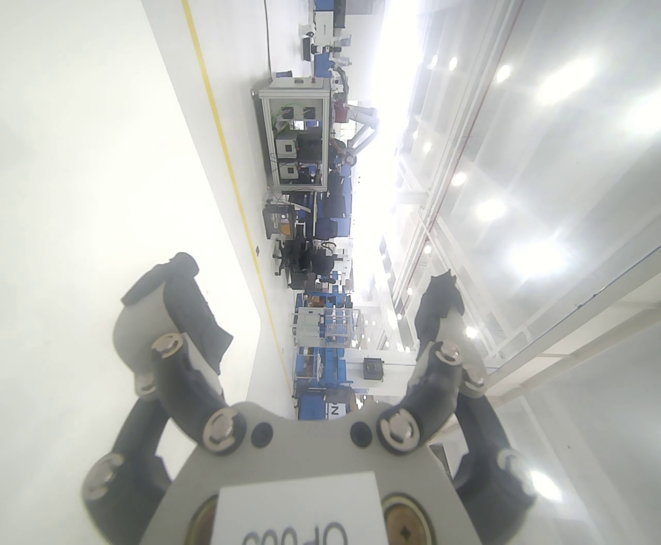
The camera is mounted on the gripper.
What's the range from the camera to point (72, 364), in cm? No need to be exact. 24 cm
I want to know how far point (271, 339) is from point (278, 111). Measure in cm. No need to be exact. 341 cm
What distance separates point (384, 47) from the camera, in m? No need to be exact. 5.60 m
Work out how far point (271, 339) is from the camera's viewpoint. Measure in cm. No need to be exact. 401 cm
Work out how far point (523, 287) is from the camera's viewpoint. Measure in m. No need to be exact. 4.06 m
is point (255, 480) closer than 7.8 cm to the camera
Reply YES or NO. YES
